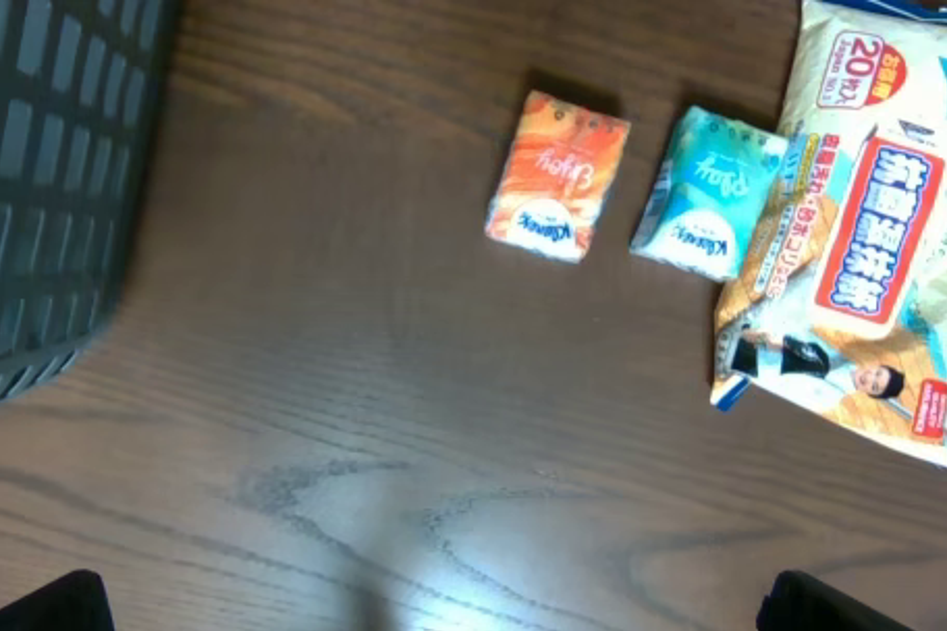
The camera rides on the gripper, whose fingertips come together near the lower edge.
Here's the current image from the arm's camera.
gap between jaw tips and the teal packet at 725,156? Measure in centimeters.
30.5 cm.
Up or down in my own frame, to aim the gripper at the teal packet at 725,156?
Up.
